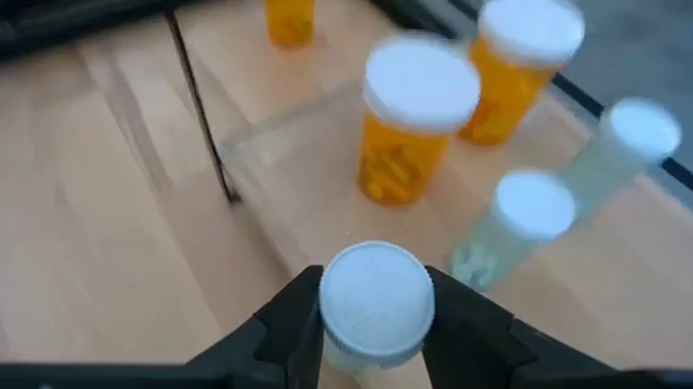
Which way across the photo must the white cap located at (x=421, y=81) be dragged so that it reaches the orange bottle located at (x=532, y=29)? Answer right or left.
right
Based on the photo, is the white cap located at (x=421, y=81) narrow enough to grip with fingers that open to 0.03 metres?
no
